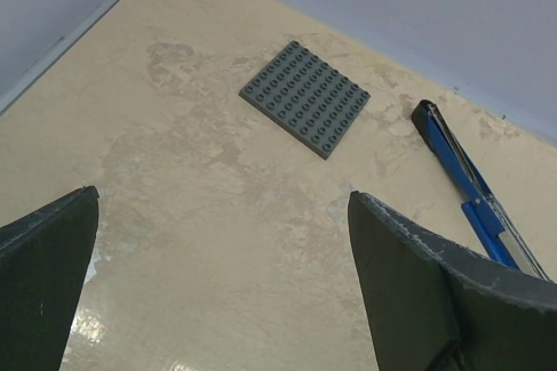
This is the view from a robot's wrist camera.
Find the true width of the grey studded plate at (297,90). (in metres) Edge to edge, the grey studded plate at (297,90) spans 0.127 m.
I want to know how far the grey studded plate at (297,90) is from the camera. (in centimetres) Measured from the camera, the grey studded plate at (297,90) is 54.7 cm away.
